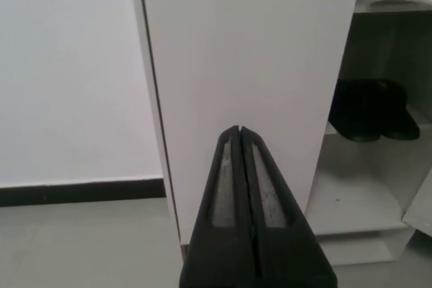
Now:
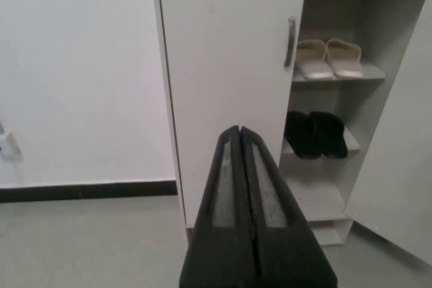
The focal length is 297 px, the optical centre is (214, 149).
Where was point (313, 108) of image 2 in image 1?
[354, 76]
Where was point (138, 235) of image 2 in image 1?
[117, 253]
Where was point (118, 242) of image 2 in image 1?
[90, 262]
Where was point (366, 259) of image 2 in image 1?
[430, 284]
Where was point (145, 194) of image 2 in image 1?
[129, 197]
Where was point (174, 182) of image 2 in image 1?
[166, 181]
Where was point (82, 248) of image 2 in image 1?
[41, 272]
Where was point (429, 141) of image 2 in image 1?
out of view
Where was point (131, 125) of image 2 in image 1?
[105, 103]
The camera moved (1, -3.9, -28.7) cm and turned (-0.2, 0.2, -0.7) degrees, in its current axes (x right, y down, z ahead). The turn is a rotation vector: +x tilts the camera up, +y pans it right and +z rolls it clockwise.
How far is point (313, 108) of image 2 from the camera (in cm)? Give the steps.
In image 1: (354, 76)
Lens distortion: small
Without the rotation = (354, 76) rotated by (0.2, -0.2, 0.7) degrees = (354, 77)
Parallax in x = 354 - 313 = 41 px
Pixels from centre = 354 - 214 = 140 px
Depth = (focal length * move right - pixels from centre * move ahead) / parallax = (297 * 1 - 140 * (-28.7)) / 41 = (297 - (-4018)) / 41 = 4315 / 41 = 105.2 cm
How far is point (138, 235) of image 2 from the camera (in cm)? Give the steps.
In image 1: (117, 253)
Lens distortion: small
Without the rotation = (117, 253) rotated by (0.2, -0.2, 0.7) degrees = (115, 251)
Parallax in x = 115 - 138 = -23 px
Pixels from centre = 115 - 214 = -99 px
Depth = (focal length * move right - pixels from centre * move ahead) / parallax = (297 * 1 - (-99) * (-28.7)) / (-23) = (297 - 2841.3) / (-23) = -2544.3 / (-23) = 110.6 cm
